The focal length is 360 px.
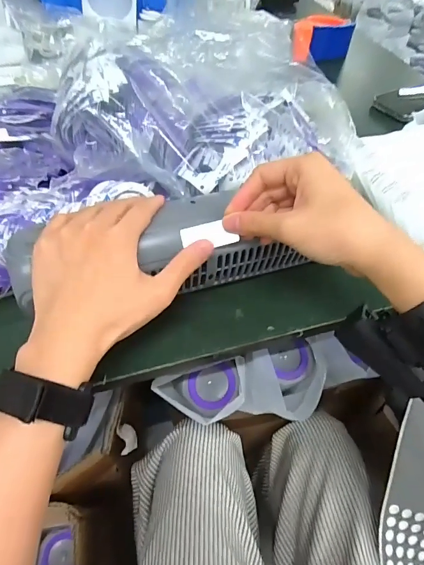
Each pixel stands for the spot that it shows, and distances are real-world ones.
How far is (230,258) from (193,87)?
0.26m

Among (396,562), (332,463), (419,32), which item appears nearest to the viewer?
(396,562)

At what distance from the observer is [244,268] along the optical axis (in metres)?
0.34

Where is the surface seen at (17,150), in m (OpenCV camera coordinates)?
(-0.218, -0.148, 0.406)

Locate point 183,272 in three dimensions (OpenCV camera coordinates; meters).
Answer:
(-0.021, -0.007, 0.272)

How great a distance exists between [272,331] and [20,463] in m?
0.22

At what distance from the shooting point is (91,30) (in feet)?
2.13

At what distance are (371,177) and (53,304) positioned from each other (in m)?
0.36

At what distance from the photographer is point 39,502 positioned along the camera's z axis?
204mm

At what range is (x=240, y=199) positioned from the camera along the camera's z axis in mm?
282

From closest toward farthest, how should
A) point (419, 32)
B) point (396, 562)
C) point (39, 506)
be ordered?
1. point (39, 506)
2. point (396, 562)
3. point (419, 32)

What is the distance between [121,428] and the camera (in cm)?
50.5

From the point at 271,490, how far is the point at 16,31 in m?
0.93

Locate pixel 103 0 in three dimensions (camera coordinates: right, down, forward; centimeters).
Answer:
(-21.2, -55.3, 71.0)

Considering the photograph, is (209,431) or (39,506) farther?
(209,431)

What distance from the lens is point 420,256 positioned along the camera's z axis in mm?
222

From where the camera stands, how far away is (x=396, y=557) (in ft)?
1.27

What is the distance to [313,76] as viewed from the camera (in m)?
0.47

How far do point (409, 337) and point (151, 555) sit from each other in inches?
14.50

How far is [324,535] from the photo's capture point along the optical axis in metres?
0.41

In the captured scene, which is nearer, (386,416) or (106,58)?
(106,58)

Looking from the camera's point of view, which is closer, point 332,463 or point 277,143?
point 277,143

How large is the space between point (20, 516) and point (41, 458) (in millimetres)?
28
